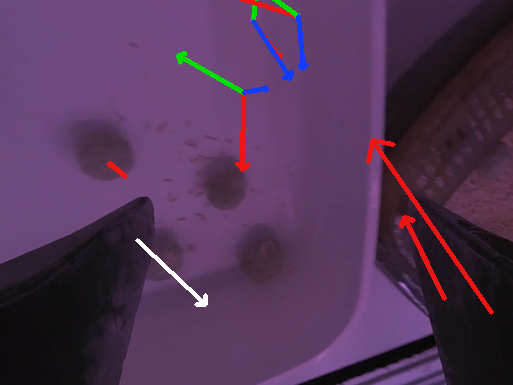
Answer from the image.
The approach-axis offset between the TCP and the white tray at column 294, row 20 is 0.16 meters.
